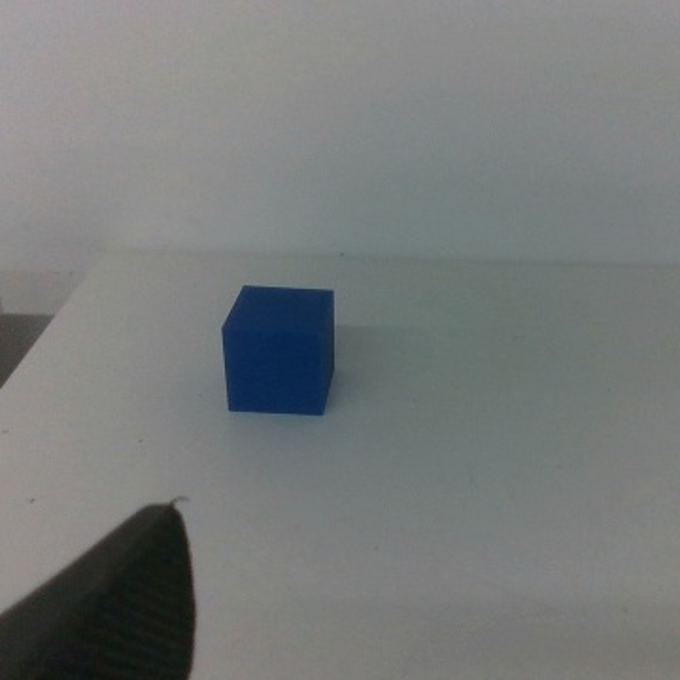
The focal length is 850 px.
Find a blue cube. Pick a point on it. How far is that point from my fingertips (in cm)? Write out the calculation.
Where the fingertips would meet: pixel (459, 549), depth ≈ 11.9 cm
Blue cube: pixel (278, 329), depth ≈ 43.2 cm
Ahead = object depth - fingertip depth = 43.2 - 11.9 = 31.3 cm
Right of the fingertips ≈ -8.2 cm
Down from the fingertips ≈ -3.6 cm
Total distance = √(ahead² + right² + down²) = √(31.3² + (-8.2)² + (-3.6)²) = 32.6 cm
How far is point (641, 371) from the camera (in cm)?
50.7
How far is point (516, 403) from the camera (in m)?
0.473
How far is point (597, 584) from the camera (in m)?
0.357
